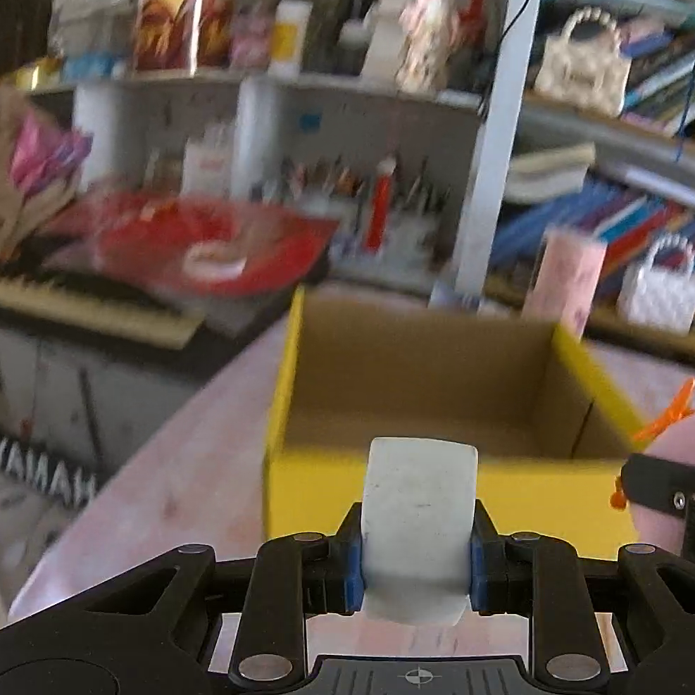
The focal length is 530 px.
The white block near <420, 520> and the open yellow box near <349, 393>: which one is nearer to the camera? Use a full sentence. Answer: Out of the white block near <420, 520> and the open yellow box near <349, 393>, closest to the camera is the white block.
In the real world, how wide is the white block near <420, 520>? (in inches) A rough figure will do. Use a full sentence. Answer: The span of the white block near <420, 520> from edge to edge is 1 inch.
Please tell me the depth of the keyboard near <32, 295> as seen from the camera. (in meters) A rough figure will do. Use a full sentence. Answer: The z-distance from the camera to the keyboard near <32, 295> is 0.56 meters.
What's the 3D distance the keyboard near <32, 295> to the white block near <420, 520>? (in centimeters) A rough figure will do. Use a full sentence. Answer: In the real scene, the keyboard near <32, 295> and the white block near <420, 520> are separated by 71 centimeters, point to point.
